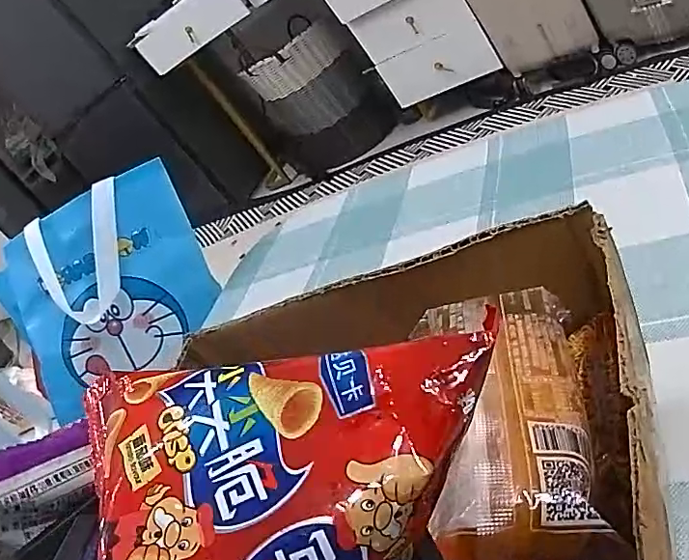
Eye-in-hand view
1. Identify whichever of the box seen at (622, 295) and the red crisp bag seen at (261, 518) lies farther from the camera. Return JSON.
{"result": "box"}
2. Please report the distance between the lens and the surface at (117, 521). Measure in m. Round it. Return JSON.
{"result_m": 0.09}
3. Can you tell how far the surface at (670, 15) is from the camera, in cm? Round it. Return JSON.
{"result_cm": 144}
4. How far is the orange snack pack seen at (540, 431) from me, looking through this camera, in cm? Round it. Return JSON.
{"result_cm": 15}
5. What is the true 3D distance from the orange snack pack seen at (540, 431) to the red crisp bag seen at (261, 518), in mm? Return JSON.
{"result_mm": 92}
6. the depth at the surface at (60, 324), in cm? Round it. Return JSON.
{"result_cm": 65}
